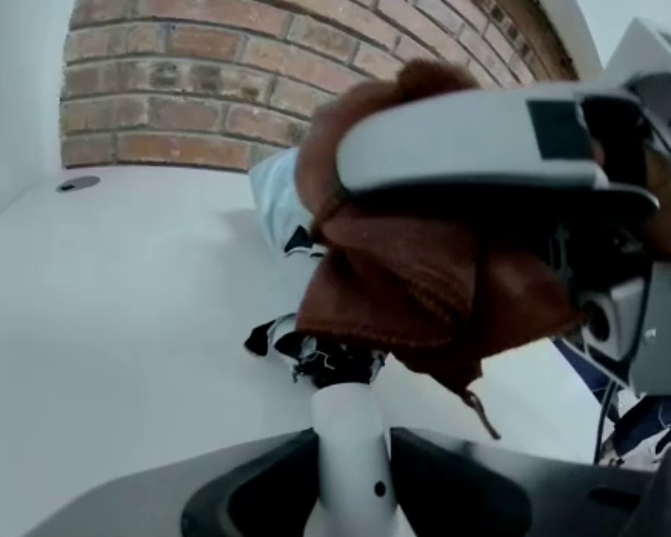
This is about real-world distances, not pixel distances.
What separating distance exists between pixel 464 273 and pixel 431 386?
0.495 feet

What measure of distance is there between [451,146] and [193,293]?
201mm

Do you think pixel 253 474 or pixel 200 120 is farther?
pixel 200 120

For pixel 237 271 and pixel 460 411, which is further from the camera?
pixel 237 271

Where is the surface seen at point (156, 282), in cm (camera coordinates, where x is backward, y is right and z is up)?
(-17.3, -15.1, -0.6)

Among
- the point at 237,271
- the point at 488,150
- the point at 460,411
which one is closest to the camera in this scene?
the point at 488,150

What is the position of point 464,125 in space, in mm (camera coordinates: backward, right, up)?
(-72, 44, 53)

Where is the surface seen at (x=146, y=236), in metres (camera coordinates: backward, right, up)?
(-0.212, -0.195, 0.040)

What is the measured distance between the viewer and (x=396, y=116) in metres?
0.081

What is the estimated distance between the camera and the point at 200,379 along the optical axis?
12.9 cm

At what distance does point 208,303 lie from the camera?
0.585ft

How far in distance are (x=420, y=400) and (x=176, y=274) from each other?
9.44 inches

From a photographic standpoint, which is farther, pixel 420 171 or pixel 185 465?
pixel 420 171

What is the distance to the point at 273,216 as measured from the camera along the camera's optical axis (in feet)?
0.743

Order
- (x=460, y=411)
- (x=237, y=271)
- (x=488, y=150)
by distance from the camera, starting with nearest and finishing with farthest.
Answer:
1. (x=488, y=150)
2. (x=460, y=411)
3. (x=237, y=271)

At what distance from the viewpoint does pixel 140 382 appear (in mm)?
111

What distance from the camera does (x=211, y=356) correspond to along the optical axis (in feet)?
0.473

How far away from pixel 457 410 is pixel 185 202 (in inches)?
15.65

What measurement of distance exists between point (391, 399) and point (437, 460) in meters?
0.126

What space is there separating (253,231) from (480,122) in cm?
26.2

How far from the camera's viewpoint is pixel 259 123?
393mm

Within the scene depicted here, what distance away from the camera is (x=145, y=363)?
4.78 inches

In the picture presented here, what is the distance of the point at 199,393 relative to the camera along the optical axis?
12.1 cm
